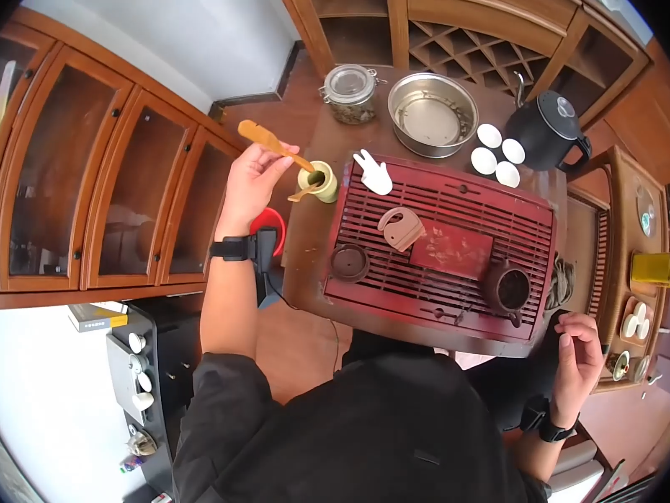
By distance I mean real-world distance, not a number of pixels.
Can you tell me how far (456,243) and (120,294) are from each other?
45.14 inches

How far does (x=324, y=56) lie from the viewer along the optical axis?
929 millimetres

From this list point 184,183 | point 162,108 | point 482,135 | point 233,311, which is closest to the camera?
point 233,311

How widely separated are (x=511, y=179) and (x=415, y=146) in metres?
0.203

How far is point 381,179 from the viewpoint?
0.416 metres

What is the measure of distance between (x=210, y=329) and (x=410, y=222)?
0.359m

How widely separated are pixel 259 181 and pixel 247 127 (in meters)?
0.086

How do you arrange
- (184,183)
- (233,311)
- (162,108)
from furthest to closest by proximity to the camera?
(184,183) > (162,108) > (233,311)

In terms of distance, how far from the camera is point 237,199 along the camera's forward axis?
1.097ft

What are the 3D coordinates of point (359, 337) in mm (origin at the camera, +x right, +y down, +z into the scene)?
(63, 216, 624)

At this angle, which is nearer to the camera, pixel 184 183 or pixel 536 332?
pixel 536 332

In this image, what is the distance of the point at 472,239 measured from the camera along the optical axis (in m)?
0.395

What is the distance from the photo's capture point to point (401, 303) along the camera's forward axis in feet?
1.369

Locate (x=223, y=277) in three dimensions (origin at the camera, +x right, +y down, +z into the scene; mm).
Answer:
(-161, 38, 346)

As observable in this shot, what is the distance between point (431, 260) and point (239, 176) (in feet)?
1.063

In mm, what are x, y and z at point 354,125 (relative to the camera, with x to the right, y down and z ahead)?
(44, -272, 510)

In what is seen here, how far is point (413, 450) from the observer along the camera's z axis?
207 millimetres

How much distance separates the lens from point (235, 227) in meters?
0.343

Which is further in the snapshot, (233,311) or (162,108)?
(162,108)

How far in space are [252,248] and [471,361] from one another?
106.6 centimetres

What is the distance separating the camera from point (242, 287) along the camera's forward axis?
36.3 cm

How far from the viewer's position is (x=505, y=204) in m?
0.384
